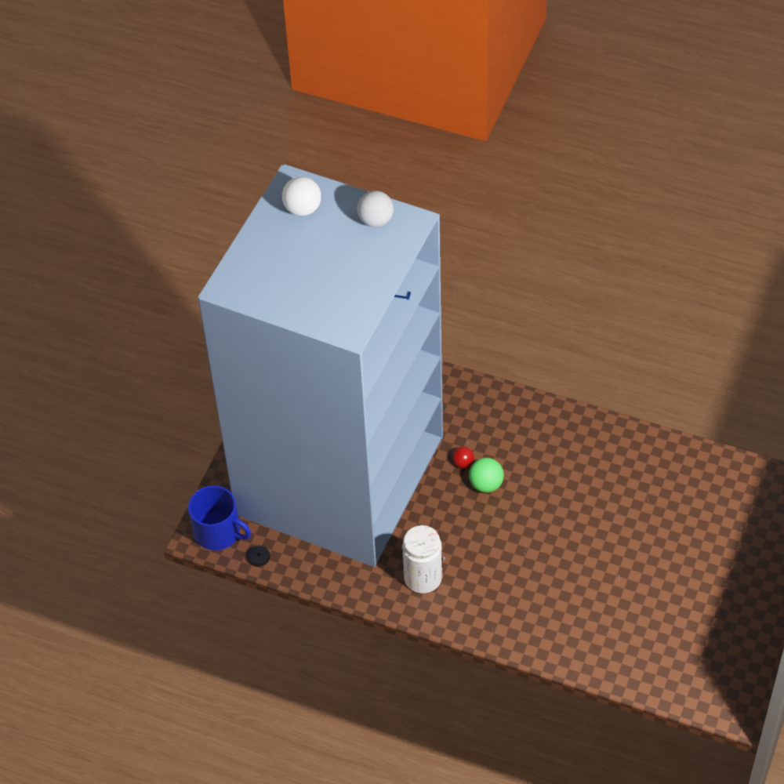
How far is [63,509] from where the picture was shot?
16.066 feet

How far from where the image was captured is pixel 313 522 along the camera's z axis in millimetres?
3909

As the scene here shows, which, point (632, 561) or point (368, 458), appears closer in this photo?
point (368, 458)

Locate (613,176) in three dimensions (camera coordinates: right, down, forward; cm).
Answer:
(58.7, -57.0, 545.7)

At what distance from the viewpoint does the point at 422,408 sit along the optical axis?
13.068 ft

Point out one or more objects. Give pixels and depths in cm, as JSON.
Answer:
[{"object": "mug", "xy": [215, 518], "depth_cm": 401.3}]

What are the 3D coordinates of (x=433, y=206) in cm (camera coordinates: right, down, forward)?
(11.0, -48.7, 541.5)

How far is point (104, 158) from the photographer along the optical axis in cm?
554.7

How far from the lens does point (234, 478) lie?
390.6 cm

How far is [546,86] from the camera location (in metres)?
5.654

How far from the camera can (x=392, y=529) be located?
398.5cm

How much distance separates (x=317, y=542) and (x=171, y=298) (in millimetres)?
1462

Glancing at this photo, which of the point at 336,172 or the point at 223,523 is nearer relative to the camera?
the point at 223,523

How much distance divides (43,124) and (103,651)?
1655 millimetres

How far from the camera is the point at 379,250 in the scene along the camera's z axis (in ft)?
11.538

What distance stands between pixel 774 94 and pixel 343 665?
207.7cm

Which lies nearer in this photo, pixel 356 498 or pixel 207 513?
pixel 356 498

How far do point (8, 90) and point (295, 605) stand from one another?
1849 millimetres
